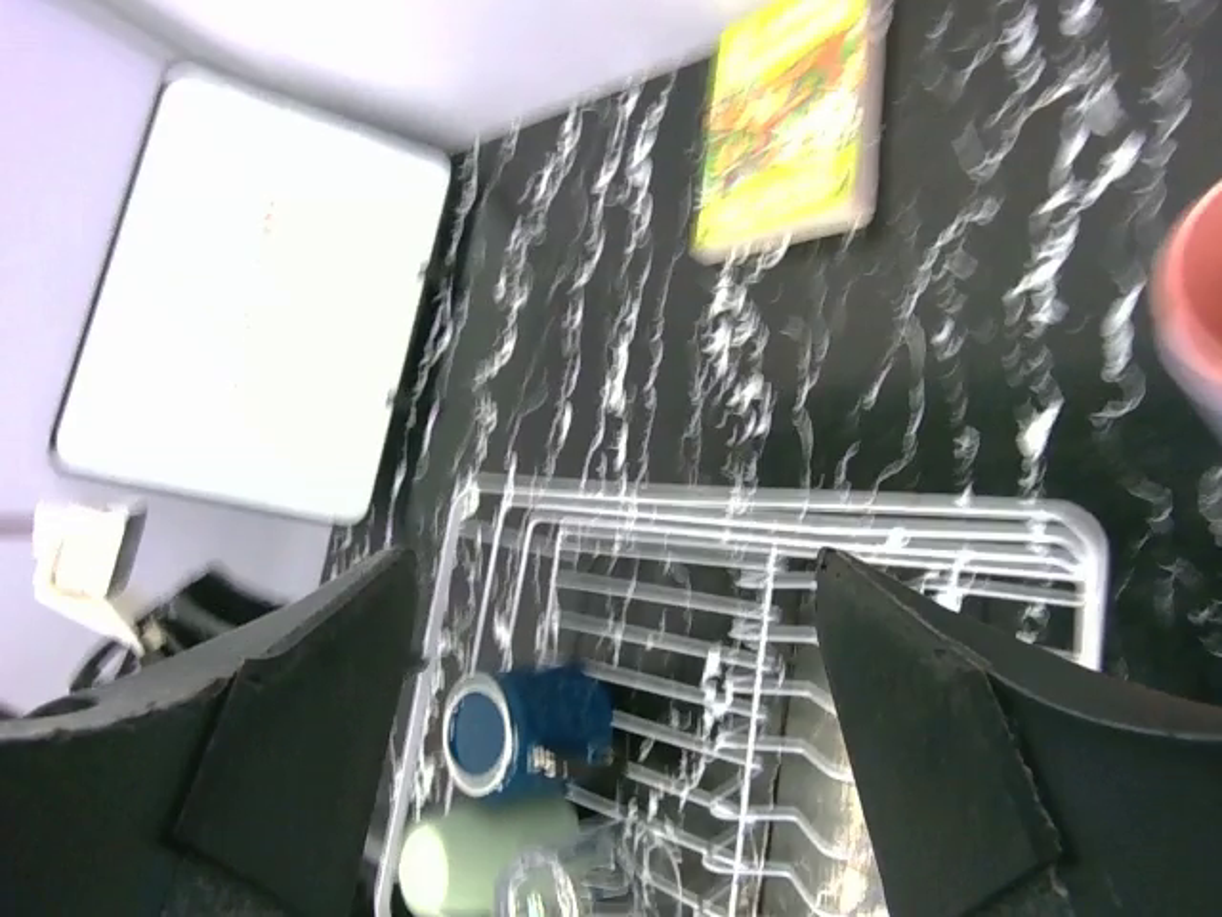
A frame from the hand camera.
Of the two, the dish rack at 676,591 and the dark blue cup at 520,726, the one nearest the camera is the dark blue cup.
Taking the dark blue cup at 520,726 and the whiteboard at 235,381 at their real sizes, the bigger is the whiteboard.
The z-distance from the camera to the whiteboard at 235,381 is 0.743 meters.
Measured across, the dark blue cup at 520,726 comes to 0.078 meters.
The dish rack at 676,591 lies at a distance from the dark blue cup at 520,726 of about 0.147 meters.
